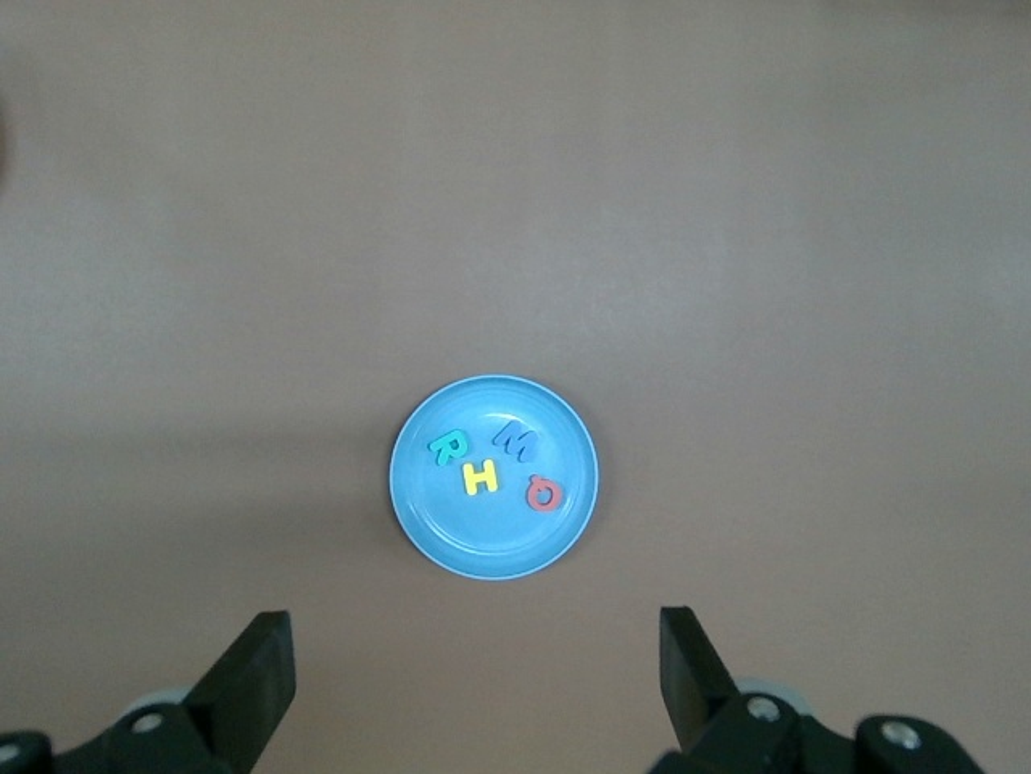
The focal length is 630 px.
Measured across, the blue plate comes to 20cm.
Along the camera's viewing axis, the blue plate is 62cm out.
